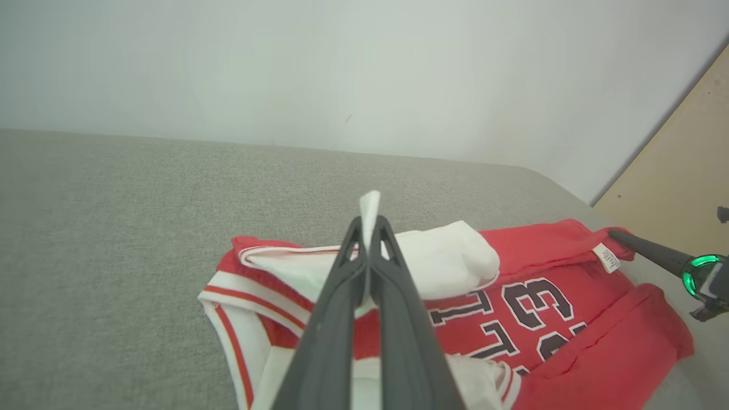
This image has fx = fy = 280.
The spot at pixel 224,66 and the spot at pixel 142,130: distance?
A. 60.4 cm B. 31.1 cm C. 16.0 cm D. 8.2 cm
C.
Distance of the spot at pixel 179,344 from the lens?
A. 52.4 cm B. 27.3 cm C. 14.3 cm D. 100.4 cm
C.
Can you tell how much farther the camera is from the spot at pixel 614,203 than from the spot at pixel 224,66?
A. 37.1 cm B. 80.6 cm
B.
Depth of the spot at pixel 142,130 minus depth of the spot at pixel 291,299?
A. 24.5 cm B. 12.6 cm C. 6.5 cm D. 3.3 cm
A.
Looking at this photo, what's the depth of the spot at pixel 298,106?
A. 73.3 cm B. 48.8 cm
B.
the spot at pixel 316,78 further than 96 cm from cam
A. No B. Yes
A.
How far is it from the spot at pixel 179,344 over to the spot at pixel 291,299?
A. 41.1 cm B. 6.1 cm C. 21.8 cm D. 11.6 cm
B.
